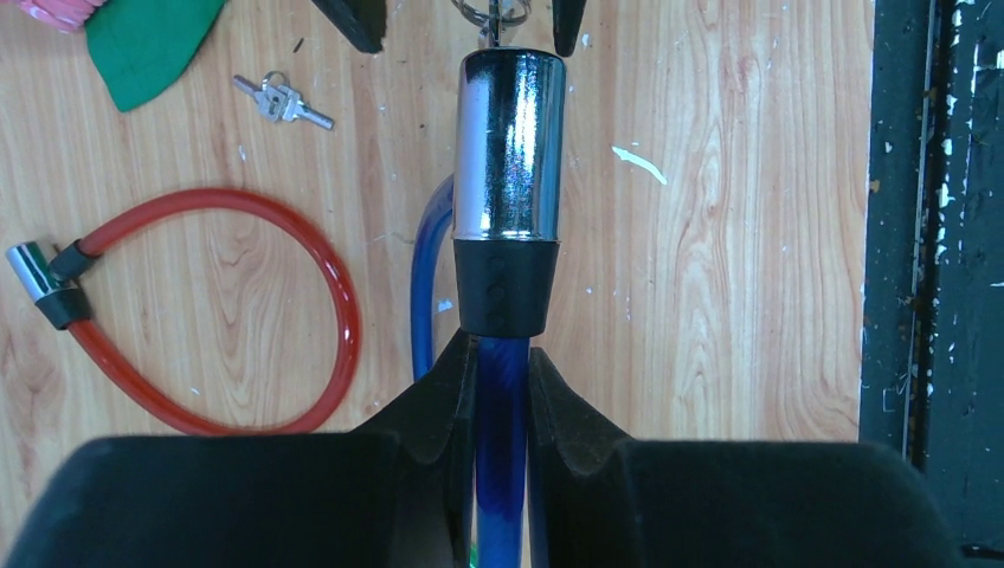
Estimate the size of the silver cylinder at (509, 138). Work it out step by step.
True span ≈ 3.7 cm
Opposite edges: (505, 239), (514, 49)
Span in the image = √((514 − 505)² + (239 − 49)²) = 190 px
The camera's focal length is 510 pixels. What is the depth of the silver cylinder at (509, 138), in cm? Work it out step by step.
Distance from the camera = focal length × true span ÷ span in the image = 510 × 3.7 ÷ 190 = 9.9 cm
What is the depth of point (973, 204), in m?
0.245
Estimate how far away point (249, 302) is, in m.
0.331
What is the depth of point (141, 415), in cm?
36.0
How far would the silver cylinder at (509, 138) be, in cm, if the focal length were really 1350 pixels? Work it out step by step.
Distance from the camera = focal length × true span ÷ span in the image = 1350 × 3.7 ÷ 190 = 26.3 cm
